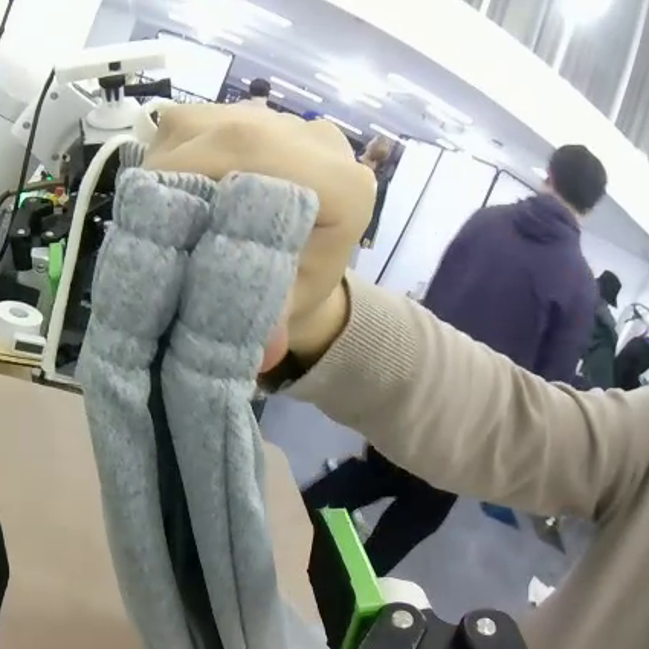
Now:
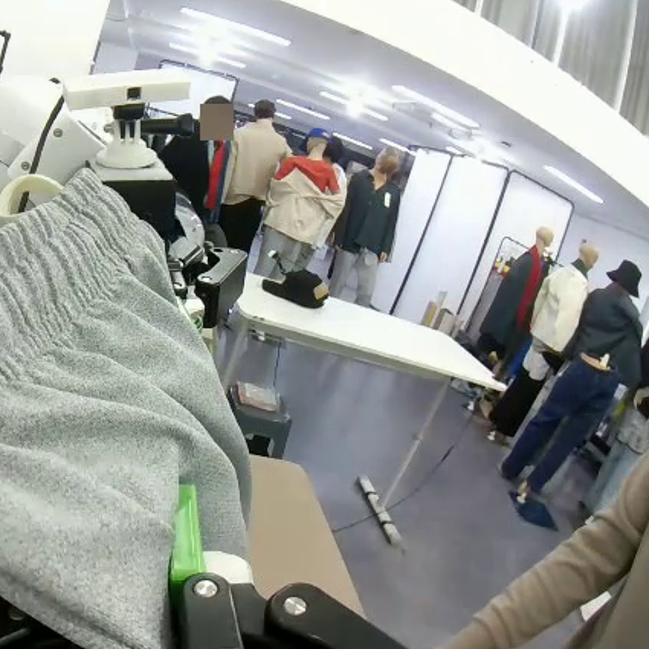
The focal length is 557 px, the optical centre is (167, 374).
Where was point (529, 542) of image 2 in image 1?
[487, 535]
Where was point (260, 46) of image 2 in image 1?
[261, 24]
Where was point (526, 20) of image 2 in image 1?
[530, 25]
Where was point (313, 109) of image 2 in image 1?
[307, 90]
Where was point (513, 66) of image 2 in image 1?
[513, 68]
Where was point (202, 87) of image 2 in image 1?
[198, 60]
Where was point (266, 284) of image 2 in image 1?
hidden
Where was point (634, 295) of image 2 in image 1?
[612, 305]
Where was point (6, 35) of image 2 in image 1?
out of view
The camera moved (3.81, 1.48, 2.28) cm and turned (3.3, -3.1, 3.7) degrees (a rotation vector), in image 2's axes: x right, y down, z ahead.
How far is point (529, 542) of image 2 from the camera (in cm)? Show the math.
In image 1: (487, 535)
Lens distortion: too large to triangulate
Estimated depth ≈ 249.2 cm
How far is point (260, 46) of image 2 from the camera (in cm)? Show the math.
In image 1: (261, 24)
Lens distortion: too large to triangulate
Estimated depth ≈ 478.2 cm
